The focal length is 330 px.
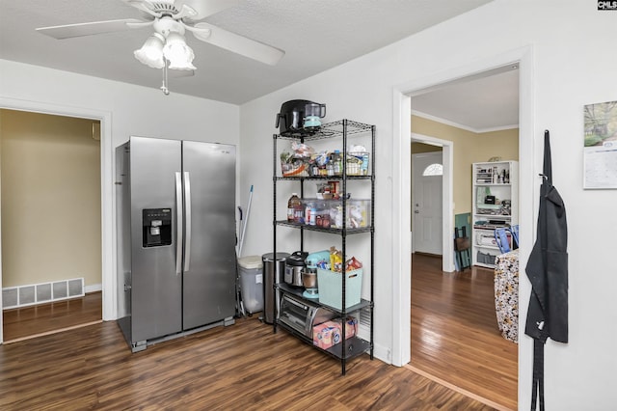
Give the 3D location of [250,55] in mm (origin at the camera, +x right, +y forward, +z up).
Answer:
(-336, 1895, 865)

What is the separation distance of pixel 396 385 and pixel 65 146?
467 cm

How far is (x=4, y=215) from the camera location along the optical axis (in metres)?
3.83

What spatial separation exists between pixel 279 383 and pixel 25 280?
359cm

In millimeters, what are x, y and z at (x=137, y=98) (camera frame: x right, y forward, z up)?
(-1908, 3662, 1188)

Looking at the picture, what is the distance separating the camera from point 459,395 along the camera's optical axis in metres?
2.24

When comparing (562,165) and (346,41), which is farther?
(346,41)

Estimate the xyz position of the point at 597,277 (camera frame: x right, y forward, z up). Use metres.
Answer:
(1.47, 1.67, -0.37)

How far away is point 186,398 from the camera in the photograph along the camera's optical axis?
2.21 metres

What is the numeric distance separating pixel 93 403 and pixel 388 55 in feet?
10.7

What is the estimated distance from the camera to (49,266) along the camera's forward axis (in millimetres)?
4125

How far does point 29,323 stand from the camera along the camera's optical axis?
3434 mm

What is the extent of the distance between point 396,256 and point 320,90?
1767 mm

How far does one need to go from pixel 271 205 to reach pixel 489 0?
2.76 metres

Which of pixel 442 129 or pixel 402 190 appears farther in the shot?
pixel 442 129

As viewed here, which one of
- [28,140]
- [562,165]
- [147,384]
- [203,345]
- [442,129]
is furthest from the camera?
[442,129]

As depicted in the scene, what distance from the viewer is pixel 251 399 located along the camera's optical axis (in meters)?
2.21

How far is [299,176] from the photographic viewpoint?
3066 millimetres

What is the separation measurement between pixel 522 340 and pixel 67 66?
4.25 metres

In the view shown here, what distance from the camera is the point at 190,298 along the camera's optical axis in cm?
318

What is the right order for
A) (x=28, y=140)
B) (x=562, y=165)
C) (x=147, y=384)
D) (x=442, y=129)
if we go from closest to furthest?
1. (x=562, y=165)
2. (x=147, y=384)
3. (x=28, y=140)
4. (x=442, y=129)

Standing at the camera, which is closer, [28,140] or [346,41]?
[346,41]

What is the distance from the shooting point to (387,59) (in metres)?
2.63
